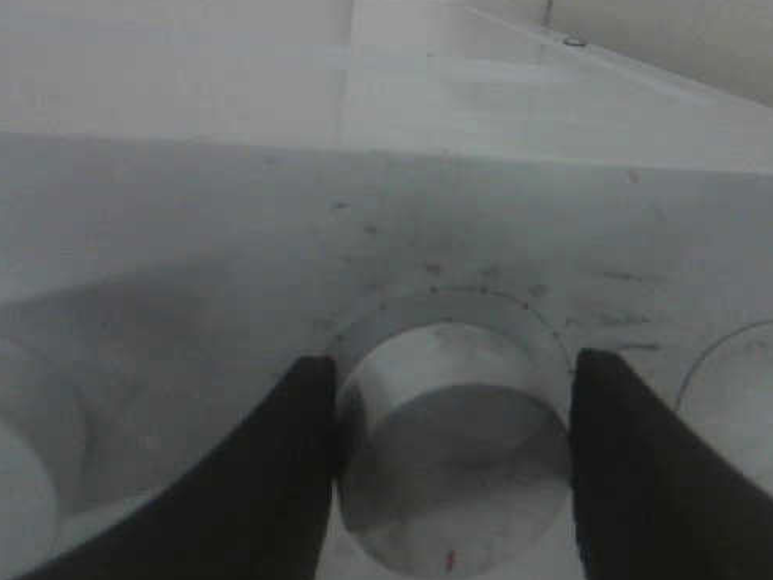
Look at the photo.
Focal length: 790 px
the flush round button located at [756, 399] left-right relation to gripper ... Right.
